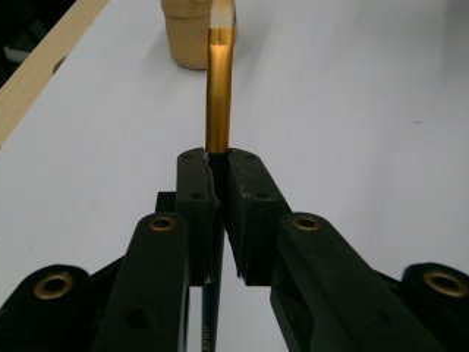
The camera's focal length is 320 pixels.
Q: Locate the long golden-orange metal ferrule and estimate the distance from the camera (m).
A: x=217, y=96, 0.086 meters
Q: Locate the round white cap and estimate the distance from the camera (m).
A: round white cap not found
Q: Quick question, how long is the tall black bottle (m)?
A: no tall black bottle visible
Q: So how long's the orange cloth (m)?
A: no orange cloth in view
